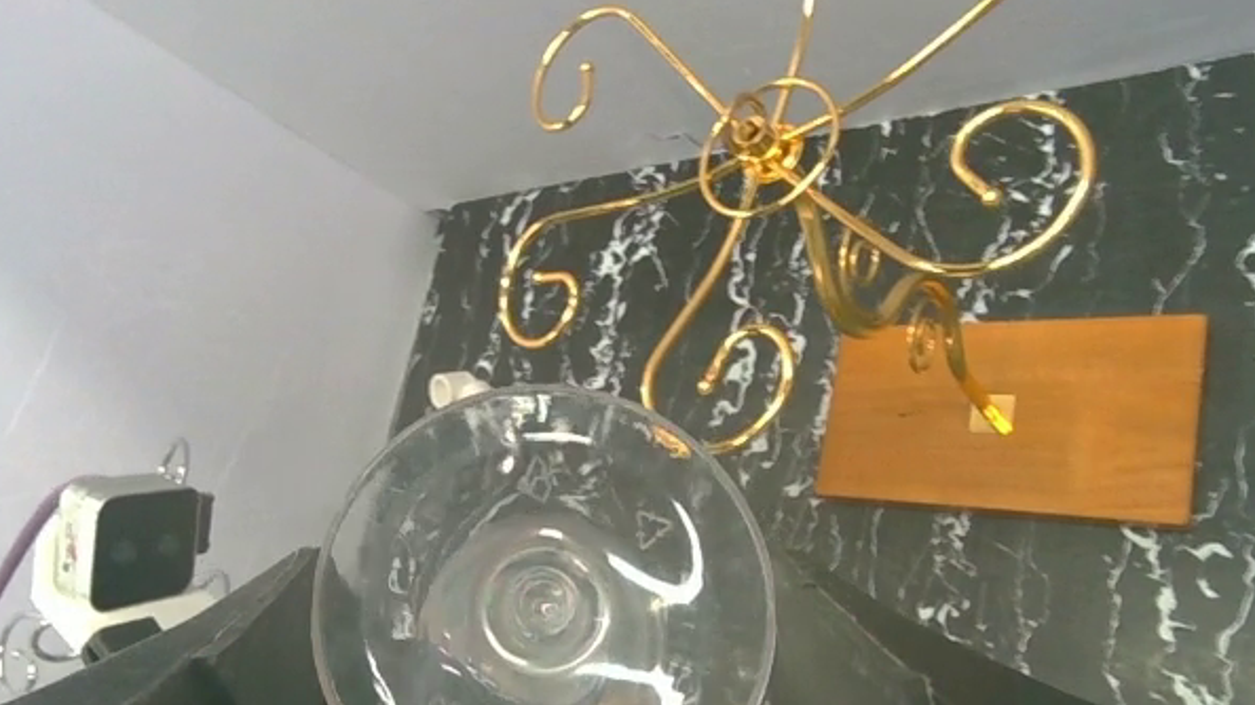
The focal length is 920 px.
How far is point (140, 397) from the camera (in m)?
0.817
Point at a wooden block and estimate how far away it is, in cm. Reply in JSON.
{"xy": [1097, 376], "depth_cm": 52.5}
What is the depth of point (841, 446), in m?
0.614
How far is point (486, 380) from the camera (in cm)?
88.3
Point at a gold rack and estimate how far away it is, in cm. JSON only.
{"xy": [755, 142], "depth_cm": 33.4}
